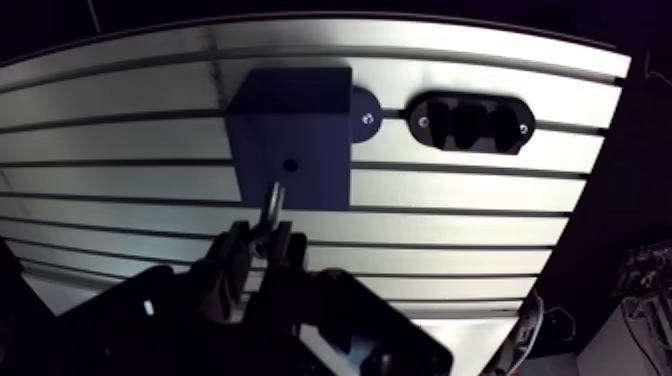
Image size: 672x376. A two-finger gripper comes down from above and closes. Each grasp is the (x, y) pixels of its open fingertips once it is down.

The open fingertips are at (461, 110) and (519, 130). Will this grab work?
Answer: No

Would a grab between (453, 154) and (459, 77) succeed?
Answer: Yes

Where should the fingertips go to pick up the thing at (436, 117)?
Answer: [[473, 158], [488, 77]]

